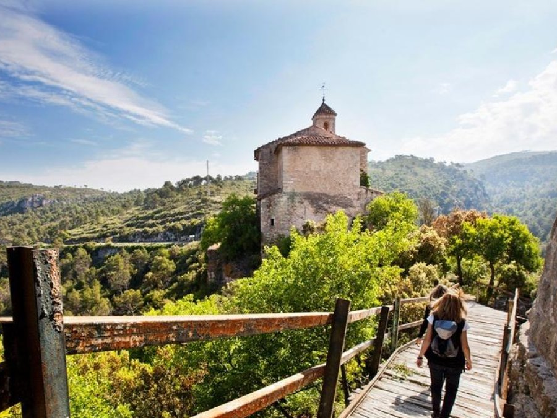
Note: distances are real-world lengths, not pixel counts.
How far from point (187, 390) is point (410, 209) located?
17486 millimetres

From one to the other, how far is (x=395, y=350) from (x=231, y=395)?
356cm

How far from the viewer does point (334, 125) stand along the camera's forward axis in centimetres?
3244

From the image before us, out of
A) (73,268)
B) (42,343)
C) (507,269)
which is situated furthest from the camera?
(73,268)

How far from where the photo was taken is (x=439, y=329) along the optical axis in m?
4.24

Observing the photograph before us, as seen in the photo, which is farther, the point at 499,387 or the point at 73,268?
the point at 73,268

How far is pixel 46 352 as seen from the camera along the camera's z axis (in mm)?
918

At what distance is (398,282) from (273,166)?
1672cm

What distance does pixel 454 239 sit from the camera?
18958 mm

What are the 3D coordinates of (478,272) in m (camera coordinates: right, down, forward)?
(10.83, 3.46, 19.88)

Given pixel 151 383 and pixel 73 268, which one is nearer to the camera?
pixel 151 383

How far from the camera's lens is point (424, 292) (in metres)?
13.3

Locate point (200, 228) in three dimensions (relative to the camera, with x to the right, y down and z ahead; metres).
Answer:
(-15.59, 3.80, 69.41)

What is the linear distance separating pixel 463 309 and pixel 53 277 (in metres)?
4.52

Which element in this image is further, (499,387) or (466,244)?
(466,244)

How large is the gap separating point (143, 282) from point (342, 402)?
51935mm

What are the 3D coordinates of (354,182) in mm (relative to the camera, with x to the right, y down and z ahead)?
(5213, -1814, 24847)

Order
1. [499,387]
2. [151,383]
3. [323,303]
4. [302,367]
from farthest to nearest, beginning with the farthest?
[151,383] > [323,303] > [302,367] > [499,387]

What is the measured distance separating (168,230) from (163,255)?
17121 millimetres

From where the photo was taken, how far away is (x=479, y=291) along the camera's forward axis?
16.4 m

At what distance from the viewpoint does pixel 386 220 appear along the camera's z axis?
22.7 metres

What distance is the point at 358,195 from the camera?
25038mm

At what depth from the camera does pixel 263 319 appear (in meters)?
1.96
